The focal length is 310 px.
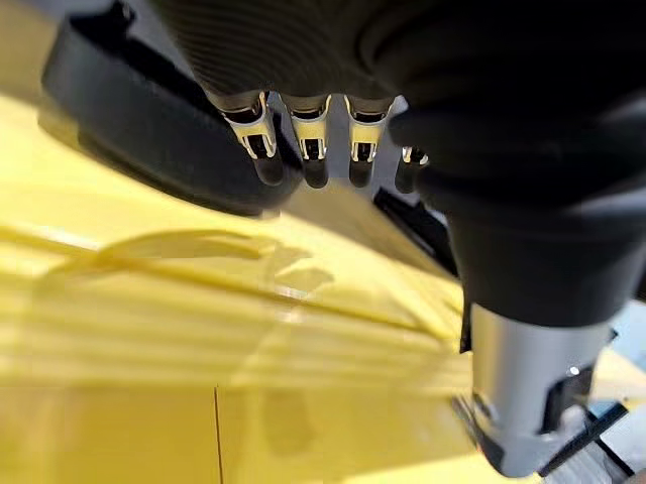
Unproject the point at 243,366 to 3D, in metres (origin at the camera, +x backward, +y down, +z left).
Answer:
(-0.161, 0.054, 0.044)

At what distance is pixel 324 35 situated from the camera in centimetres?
6.3

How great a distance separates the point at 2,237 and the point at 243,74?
10.6 cm

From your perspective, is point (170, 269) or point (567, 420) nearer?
point (567, 420)

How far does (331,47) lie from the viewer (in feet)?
0.218

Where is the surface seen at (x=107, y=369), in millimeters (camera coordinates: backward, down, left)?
(-134, 46, 94)

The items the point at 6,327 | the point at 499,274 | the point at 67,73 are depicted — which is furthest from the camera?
the point at 67,73

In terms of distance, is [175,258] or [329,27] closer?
[329,27]

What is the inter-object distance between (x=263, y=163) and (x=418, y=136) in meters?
0.107

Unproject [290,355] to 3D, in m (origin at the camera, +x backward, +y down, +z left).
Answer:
(-0.172, 0.052, 0.022)

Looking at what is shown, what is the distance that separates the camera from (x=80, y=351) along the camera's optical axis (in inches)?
5.00

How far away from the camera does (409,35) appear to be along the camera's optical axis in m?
0.052

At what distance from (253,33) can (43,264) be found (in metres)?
0.115

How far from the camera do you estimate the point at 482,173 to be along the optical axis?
0.179ft

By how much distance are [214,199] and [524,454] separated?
196mm

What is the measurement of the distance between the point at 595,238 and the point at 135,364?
16.2 centimetres

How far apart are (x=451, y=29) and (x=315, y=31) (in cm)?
2.9

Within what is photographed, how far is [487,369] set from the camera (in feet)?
0.240

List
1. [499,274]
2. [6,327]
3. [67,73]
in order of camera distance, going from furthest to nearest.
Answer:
[67,73], [6,327], [499,274]

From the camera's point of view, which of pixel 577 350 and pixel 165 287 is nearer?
pixel 577 350

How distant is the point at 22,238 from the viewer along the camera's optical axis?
0.114 meters

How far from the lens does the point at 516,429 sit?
0.073 meters

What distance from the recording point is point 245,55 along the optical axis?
7.6cm
